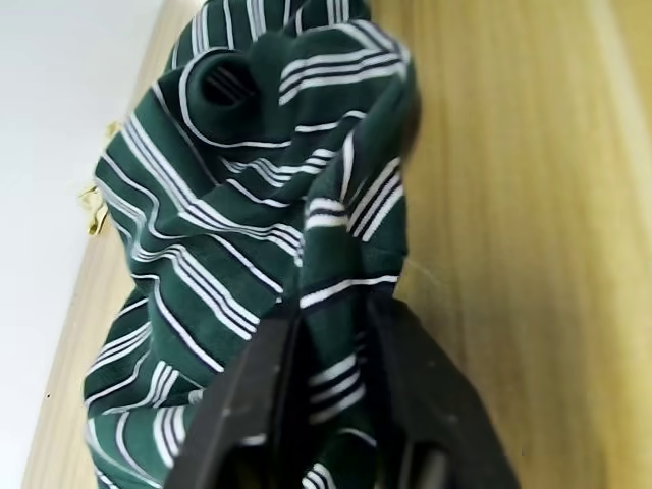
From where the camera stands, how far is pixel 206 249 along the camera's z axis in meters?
0.139

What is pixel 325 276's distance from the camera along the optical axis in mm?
83

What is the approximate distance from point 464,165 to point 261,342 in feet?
0.301

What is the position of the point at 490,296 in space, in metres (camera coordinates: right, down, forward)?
(0.049, 0.010, 0.094)

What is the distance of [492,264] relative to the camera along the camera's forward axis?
95 mm

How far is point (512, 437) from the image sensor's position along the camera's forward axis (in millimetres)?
82

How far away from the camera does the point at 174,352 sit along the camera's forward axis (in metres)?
0.134

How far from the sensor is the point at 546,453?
7.7cm

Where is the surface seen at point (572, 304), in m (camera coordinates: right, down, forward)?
(0.064, 0.011, 0.081)

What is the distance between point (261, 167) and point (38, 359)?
632 mm

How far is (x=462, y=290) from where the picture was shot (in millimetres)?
99

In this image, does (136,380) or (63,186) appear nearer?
(136,380)

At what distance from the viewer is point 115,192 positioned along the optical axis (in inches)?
7.06

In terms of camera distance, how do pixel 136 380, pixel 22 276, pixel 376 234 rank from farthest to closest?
pixel 22 276 → pixel 136 380 → pixel 376 234

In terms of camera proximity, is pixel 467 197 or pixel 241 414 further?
pixel 467 197

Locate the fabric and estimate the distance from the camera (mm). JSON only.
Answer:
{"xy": [332, 357], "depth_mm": 77}

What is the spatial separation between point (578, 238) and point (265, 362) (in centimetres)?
8.8
